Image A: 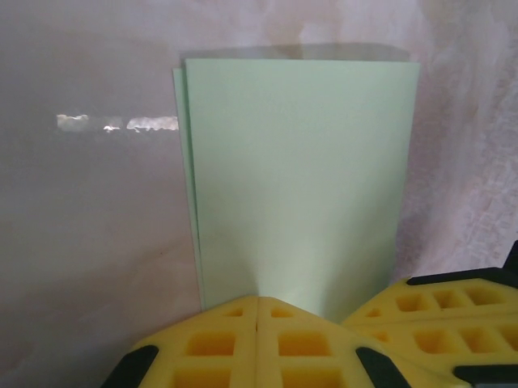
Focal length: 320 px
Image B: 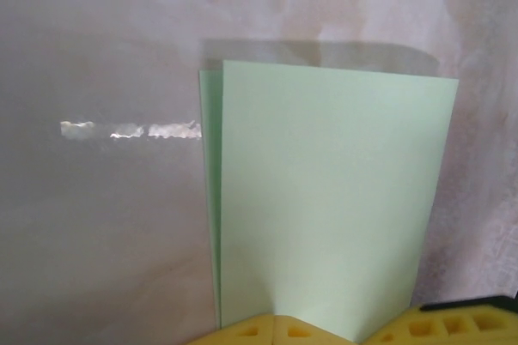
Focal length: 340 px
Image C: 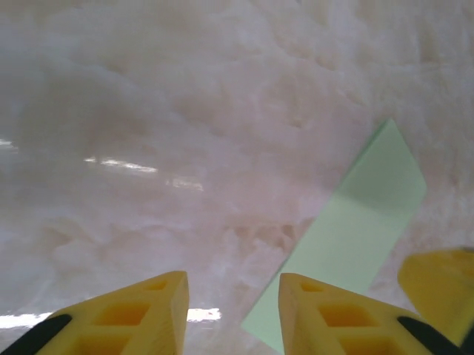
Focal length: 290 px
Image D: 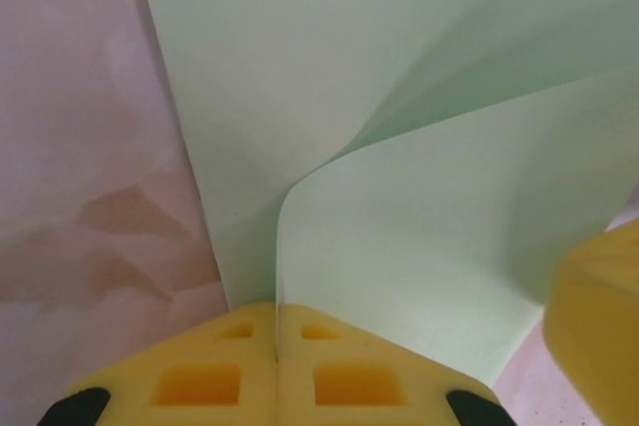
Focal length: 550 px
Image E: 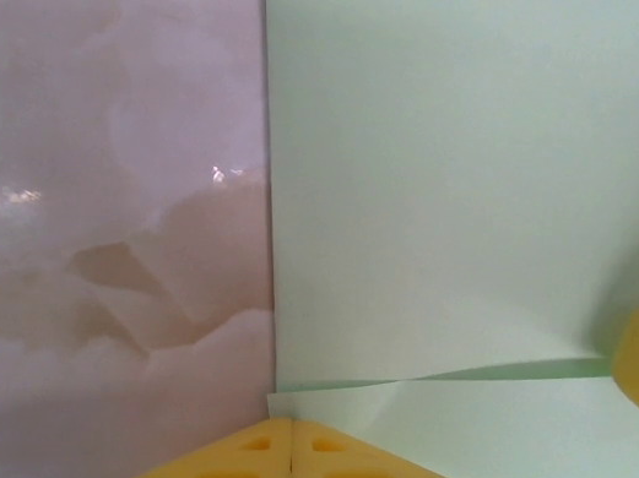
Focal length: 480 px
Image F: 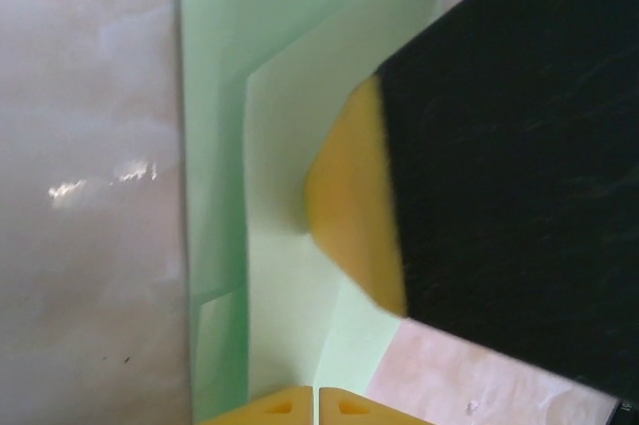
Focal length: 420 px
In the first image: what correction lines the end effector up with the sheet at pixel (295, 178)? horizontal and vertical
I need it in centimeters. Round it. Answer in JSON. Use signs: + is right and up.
{"right_cm": 1, "up_cm": 4}

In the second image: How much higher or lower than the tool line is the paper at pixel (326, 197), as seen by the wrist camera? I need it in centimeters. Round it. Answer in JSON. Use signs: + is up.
{"up_cm": 4}

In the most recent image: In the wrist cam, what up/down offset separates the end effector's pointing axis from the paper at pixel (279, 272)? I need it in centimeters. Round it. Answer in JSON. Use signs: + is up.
{"up_cm": 2}

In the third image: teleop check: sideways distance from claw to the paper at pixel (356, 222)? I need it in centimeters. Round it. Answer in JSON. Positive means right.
{"right_cm": 10}

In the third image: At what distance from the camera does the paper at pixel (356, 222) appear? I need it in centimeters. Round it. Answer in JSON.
{"answer_cm": 23}

